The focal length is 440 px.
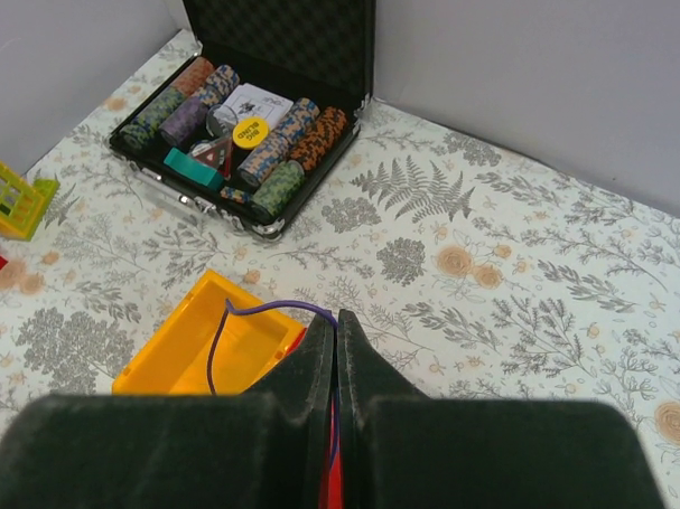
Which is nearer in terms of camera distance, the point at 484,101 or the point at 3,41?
the point at 484,101

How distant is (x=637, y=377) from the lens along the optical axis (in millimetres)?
430

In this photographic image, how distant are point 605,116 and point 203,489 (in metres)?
0.55

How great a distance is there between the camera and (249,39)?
0.62m

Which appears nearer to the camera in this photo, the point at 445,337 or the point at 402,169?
the point at 445,337

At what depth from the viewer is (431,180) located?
0.56m

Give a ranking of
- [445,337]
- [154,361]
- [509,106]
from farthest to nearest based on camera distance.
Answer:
[509,106], [445,337], [154,361]

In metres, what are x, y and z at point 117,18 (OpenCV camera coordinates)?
(-0.350, -0.372, 0.693)

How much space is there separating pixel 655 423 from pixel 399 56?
1.603ft

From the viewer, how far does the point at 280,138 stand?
0.56 m

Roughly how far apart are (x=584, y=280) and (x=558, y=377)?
0.385 feet

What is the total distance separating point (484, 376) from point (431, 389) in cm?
5.6

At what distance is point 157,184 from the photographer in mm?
532

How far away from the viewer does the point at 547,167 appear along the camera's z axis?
0.56m

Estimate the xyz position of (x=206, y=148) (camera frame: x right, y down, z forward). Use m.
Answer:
(-0.180, -0.144, 0.597)

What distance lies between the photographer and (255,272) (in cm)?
52.7

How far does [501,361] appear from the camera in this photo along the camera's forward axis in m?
0.45

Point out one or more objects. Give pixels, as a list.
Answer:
- purple wire (262, 308)
